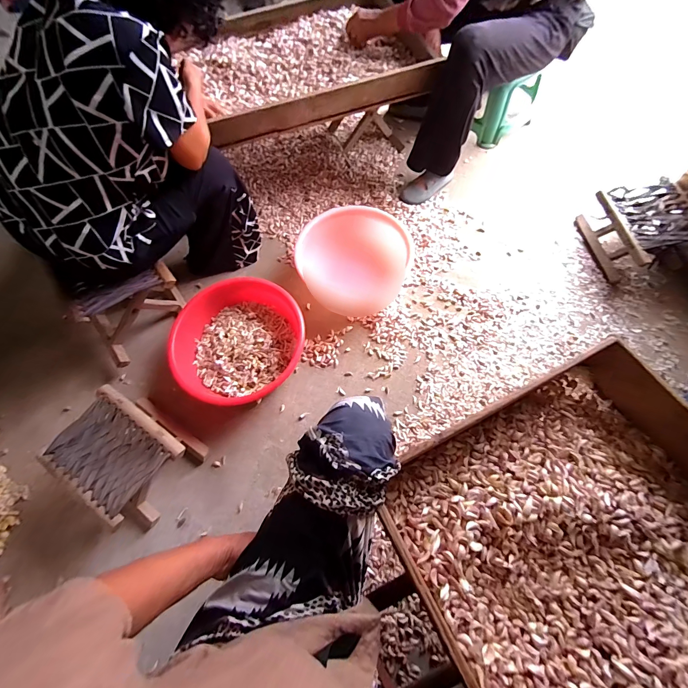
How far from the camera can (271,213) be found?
124.1cm

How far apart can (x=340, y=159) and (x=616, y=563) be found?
4.467 feet

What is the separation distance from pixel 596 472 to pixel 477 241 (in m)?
0.814

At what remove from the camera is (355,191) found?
125.2cm

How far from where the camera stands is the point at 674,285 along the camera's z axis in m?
1.039

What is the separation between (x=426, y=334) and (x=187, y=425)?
0.779 metres

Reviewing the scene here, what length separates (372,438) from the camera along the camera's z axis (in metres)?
0.457

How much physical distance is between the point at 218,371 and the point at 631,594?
957 mm

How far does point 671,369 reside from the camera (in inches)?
36.08

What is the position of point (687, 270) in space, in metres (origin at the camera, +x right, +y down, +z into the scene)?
(1.031, -0.221, 1.016)

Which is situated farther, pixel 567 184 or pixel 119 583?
pixel 567 184

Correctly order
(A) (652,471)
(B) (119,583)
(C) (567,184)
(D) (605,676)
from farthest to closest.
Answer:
(C) (567,184), (A) (652,471), (D) (605,676), (B) (119,583)

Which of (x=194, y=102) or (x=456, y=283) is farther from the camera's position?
(x=456, y=283)

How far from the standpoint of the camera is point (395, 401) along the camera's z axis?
95.7 cm

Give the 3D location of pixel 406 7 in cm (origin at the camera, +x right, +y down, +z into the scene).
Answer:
(17.6, -95.2, 95.0)

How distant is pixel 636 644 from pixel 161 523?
0.962m

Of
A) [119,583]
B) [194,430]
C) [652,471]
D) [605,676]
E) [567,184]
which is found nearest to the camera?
[119,583]

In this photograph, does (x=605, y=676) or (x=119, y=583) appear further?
(x=605, y=676)

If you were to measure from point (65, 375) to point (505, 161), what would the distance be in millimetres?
1732

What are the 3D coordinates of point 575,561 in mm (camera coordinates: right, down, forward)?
(354, 331, 522)

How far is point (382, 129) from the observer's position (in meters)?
1.349

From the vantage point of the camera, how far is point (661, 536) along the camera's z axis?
507 mm

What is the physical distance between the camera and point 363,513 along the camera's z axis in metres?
0.442
